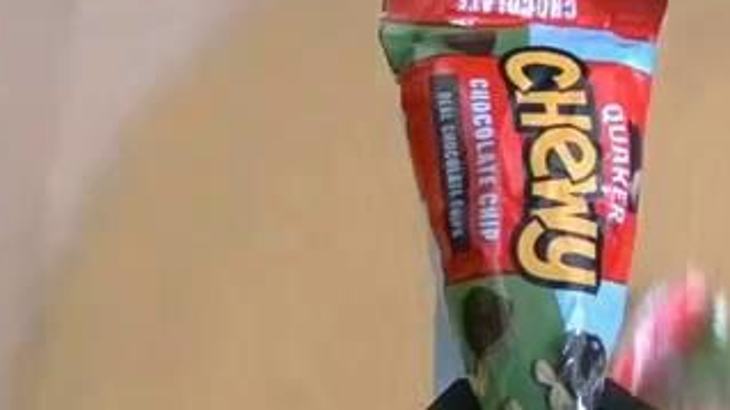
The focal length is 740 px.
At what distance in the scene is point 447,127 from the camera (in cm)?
9.6

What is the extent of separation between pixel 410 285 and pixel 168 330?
0.075 metres

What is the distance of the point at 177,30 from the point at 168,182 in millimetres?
58

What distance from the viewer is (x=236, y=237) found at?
0.239m

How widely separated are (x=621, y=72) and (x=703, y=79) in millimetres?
156

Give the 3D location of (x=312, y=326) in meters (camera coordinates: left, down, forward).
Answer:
(0.015, 0.037, 0.224)

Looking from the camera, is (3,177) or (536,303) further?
(3,177)

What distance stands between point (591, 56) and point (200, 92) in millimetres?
187

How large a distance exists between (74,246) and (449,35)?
0.184 m

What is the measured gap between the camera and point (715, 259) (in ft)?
0.685

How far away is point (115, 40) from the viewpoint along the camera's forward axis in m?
0.278

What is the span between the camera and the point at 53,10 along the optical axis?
288 mm

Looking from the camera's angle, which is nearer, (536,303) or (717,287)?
(536,303)

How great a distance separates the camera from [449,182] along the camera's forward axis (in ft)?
0.308

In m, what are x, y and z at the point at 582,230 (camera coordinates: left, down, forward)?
(-0.027, 0.003, 0.088)

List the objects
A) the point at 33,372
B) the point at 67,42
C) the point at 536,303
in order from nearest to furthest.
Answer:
the point at 536,303, the point at 33,372, the point at 67,42

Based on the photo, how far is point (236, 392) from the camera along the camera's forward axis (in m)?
0.220

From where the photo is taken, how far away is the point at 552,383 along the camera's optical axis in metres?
0.083

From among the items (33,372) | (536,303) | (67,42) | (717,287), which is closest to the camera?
(536,303)

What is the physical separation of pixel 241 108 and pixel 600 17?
173mm

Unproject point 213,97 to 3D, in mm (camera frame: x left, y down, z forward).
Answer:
(49, -35, 260)

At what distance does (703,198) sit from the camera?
0.217 m

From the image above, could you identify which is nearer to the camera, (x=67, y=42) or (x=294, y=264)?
(x=294, y=264)
